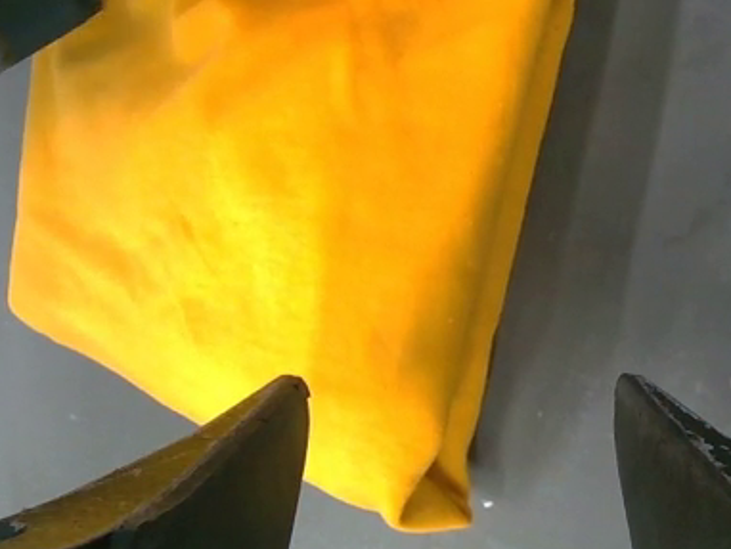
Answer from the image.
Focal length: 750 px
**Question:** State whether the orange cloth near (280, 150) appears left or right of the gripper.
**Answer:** It's left for the orange cloth near (280, 150).

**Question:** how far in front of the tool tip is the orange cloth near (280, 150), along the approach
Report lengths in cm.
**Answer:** It's 5.1 cm.

